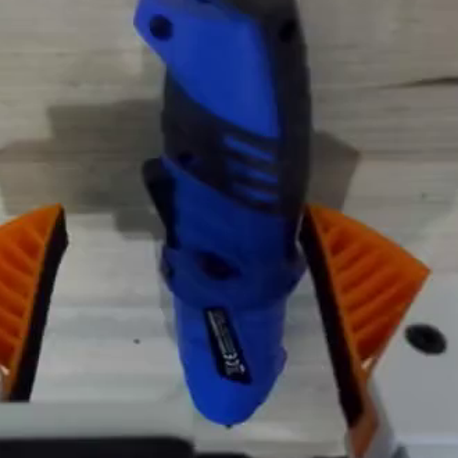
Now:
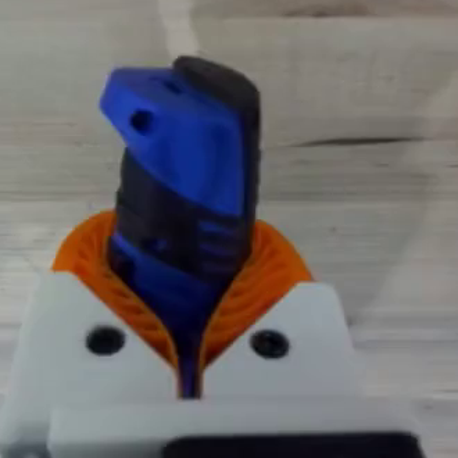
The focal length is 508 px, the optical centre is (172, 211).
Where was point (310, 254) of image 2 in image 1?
[386, 226]
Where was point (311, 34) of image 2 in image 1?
out of view
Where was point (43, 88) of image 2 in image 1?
out of view
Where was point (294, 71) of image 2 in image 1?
out of view
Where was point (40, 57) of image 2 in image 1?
out of view
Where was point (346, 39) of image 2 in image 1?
out of view
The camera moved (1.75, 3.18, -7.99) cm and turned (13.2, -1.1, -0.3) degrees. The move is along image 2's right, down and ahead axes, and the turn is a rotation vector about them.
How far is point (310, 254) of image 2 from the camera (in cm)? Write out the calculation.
Same point in image 1: (386, 226)
Lens distortion: small
Corrected for the turn = (386, 226) rotated by (-13.2, 1.1, 0.3) degrees = (405, 348)
Disparity in x = 405 - 310 = 95 px
Pixels from centre = 405 - 172 = 233 px
Depth = (focal length * move right - pixels from centre * move ahead) / disparity = (508 * 1.75 - 233 * (-7.99)) / 95 = (889 - (-1861.67)) / 95 = 2750.67 / 95 = 29.0 cm
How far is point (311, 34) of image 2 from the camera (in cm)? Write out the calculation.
Same point in image 1: out of view, so can't triangulate
Estimated depth ≈ 23.4 cm
